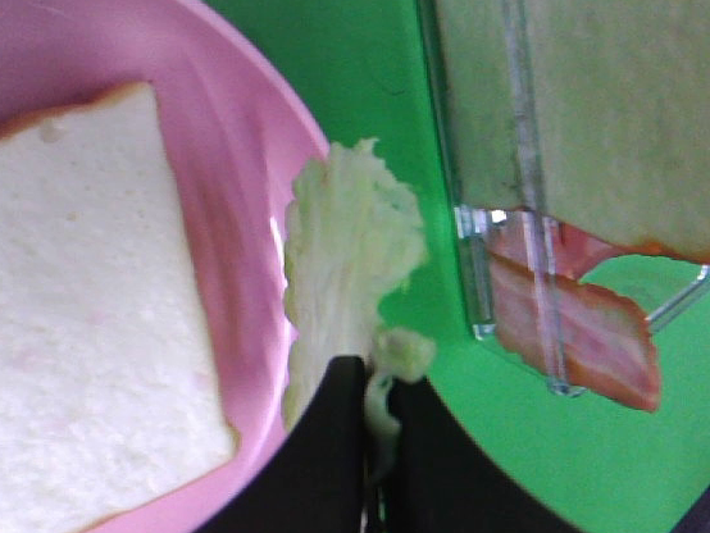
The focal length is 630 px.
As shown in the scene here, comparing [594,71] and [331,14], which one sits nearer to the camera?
[594,71]

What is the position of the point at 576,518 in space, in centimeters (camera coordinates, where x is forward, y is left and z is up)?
(37.2, -12.7, -14.4)

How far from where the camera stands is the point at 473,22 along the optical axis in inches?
8.47

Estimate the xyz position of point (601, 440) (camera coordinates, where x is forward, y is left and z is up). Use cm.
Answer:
(37.5, -14.4, -10.1)

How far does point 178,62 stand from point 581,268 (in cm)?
16.2

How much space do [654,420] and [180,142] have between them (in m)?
0.364

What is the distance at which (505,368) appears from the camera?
1.003ft

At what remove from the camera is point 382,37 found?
22.5 centimetres

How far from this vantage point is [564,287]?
225 millimetres

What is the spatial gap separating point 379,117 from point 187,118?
80 mm

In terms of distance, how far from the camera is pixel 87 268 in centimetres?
15.5

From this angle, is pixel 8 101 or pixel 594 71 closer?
pixel 8 101

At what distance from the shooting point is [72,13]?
0.495 ft

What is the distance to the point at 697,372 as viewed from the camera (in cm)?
44.0

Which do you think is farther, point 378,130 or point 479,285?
point 479,285

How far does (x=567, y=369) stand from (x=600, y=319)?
0.029 meters

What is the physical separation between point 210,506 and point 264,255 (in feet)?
0.272

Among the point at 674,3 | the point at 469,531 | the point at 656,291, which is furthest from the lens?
the point at 656,291

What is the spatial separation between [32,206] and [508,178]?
0.499 feet

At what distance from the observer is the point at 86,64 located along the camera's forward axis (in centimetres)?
15.8

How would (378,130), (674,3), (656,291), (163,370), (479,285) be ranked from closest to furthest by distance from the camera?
(674,3) < (163,370) < (378,130) < (479,285) < (656,291)

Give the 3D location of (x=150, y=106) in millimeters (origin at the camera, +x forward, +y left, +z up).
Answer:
(160, 52, 41)

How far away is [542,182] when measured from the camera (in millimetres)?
213
